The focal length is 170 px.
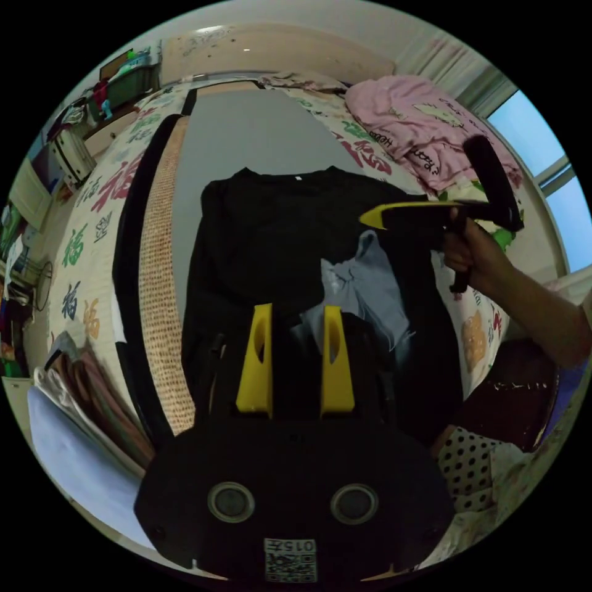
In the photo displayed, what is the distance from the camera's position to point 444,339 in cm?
34.5

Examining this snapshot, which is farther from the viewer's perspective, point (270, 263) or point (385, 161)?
point (385, 161)

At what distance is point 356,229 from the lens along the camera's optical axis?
0.330 meters

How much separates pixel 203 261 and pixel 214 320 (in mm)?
93

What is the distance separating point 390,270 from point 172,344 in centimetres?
42.0

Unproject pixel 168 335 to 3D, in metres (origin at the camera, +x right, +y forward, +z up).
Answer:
(-0.199, 0.218, -0.049)

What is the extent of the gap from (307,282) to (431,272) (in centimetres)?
35.2

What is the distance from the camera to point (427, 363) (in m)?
0.311

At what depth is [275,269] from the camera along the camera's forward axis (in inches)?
10.55

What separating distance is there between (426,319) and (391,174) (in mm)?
512

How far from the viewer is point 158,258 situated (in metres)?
0.233

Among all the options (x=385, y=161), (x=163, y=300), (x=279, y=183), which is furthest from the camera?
(x=385, y=161)

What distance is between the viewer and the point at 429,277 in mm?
366

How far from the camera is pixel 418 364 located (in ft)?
0.995

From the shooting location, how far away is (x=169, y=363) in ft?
0.689

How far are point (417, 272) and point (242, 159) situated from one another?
1.643 feet

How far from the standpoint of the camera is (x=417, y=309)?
33.2 centimetres

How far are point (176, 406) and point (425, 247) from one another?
64.4 centimetres

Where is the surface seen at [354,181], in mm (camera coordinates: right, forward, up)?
(144, 369, 313)

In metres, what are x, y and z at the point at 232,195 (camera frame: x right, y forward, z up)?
(-0.124, 0.275, 0.201)

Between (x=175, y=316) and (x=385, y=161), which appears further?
(x=385, y=161)

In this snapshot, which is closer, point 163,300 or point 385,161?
point 163,300

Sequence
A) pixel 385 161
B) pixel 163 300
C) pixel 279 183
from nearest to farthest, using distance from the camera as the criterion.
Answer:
pixel 163 300 → pixel 279 183 → pixel 385 161
